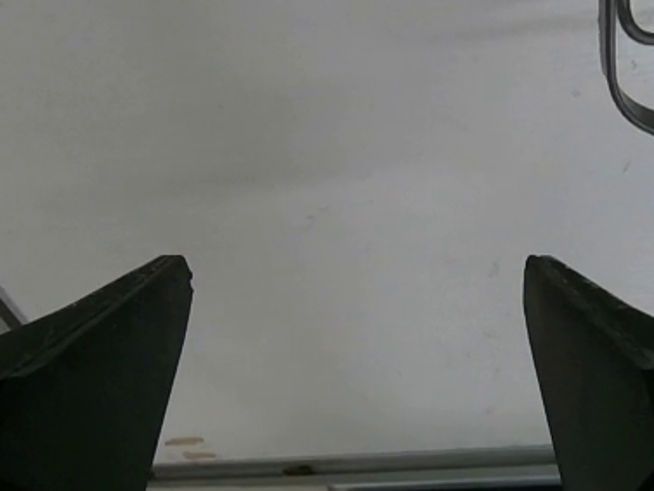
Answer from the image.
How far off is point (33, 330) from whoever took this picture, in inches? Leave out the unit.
4.1
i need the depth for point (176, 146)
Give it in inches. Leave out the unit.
12.7
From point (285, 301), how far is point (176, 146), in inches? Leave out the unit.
4.3
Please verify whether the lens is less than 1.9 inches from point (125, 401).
No.
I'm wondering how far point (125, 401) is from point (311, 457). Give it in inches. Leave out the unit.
15.4
